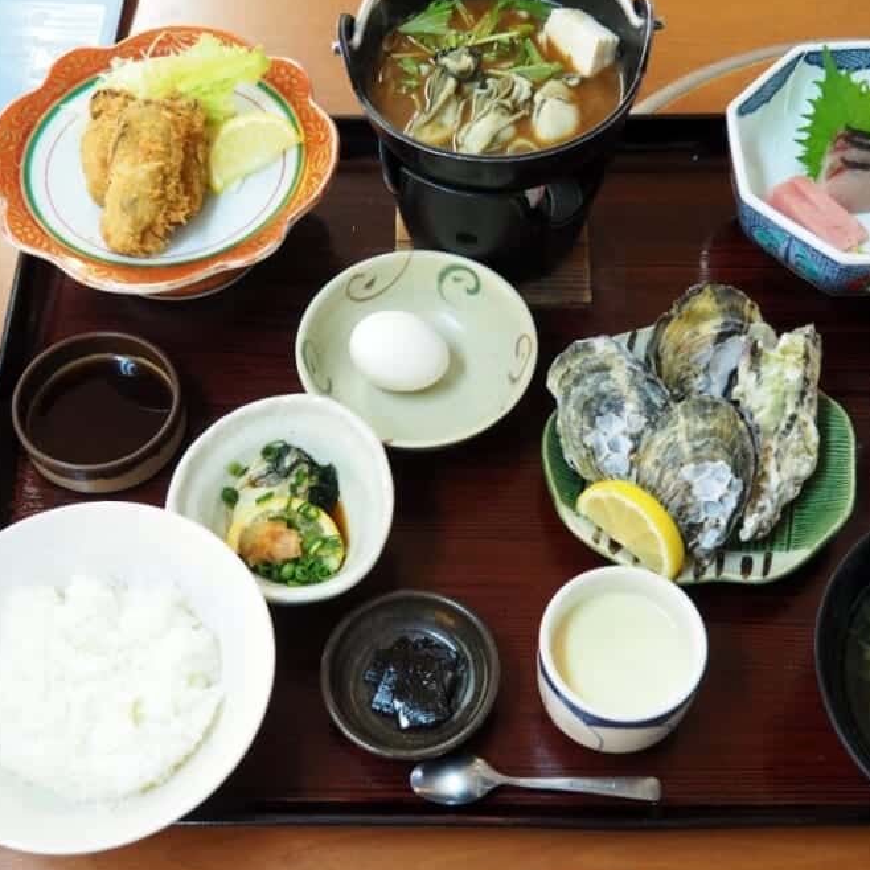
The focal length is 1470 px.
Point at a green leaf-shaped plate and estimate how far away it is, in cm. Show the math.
Position in the image: (735, 555)
Edges: (554, 507), (856, 501)
Size in the image = √((856 − 554)² + (507 − 501)²) = 302 px
Physical size ≈ 13.4 cm
Distance from the camera = focal length × physical size ÷ size in the image = 1470 × 13.4 ÷ 302 = 65.2 cm
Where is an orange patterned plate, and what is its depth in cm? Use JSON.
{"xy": [197, 243], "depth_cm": 72.2}
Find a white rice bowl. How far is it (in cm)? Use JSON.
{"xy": [126, 566], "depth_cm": 61.1}
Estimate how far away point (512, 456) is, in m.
0.70
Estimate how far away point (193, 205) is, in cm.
72.4
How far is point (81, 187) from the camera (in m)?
0.72
